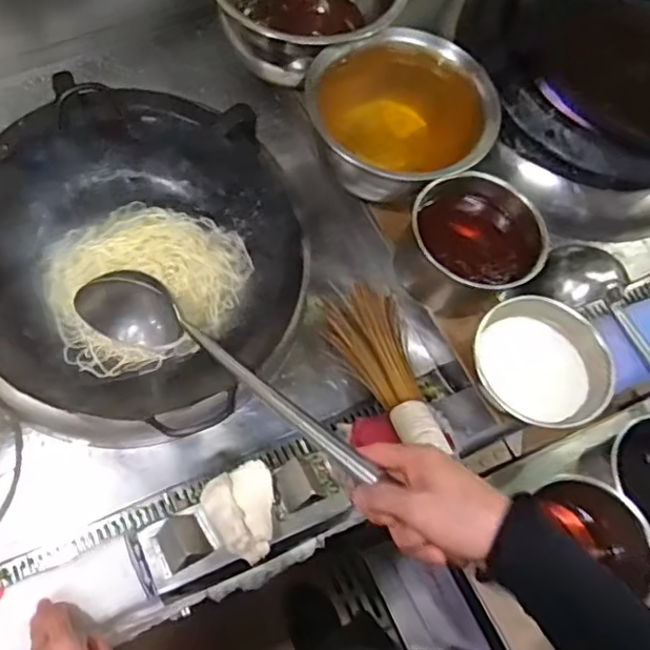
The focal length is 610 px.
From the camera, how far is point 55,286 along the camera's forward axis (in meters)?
0.778

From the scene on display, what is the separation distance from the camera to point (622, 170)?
0.988m

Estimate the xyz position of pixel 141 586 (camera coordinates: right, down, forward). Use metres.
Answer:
(-0.212, 0.297, 0.672)

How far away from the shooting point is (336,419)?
89.4 centimetres

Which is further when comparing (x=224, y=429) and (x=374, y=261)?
(x=374, y=261)

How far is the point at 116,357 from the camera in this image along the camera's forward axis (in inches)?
29.51

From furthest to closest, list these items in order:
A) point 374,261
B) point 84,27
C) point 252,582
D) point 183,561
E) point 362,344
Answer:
point 84,27
point 374,261
point 362,344
point 252,582
point 183,561

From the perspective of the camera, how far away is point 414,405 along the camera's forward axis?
787 mm

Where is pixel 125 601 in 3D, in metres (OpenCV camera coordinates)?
(-0.228, 0.312, 0.664)

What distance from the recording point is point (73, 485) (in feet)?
2.791

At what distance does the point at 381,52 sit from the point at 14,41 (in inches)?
30.72

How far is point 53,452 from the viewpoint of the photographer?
0.854 meters

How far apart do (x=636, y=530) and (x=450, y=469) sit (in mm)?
386

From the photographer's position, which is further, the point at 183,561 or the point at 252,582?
the point at 252,582

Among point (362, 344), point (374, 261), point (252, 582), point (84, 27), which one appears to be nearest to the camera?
point (252, 582)

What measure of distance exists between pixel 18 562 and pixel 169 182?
55.9cm

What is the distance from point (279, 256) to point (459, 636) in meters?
0.839

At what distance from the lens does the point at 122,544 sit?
68.9 cm

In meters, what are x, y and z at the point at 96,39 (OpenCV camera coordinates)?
(-0.474, -0.591, 1.174)

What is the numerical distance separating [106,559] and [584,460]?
62.7cm

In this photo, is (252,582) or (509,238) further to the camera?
(509,238)

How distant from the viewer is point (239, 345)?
712mm

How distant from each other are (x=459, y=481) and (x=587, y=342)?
17.03 inches
